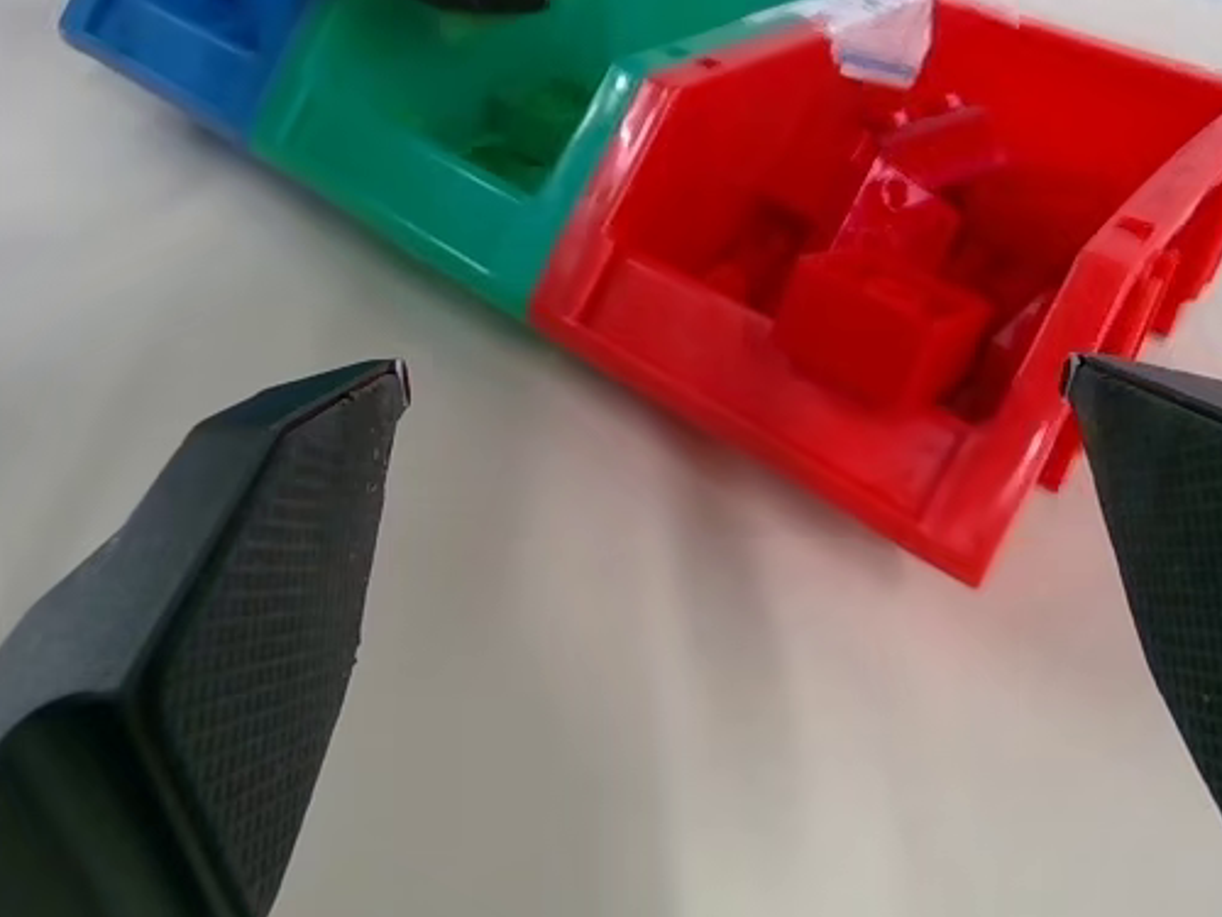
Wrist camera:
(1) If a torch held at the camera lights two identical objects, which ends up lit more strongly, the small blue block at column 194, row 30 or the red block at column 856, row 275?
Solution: the red block
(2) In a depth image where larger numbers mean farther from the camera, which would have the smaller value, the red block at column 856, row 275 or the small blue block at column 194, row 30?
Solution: the red block
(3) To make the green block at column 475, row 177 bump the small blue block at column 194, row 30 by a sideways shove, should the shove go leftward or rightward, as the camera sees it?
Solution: leftward
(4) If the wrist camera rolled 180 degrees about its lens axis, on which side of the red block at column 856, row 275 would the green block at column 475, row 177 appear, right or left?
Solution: right
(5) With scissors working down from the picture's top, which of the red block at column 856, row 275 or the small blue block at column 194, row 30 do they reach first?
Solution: the small blue block
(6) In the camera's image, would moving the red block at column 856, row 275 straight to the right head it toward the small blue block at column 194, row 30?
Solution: no
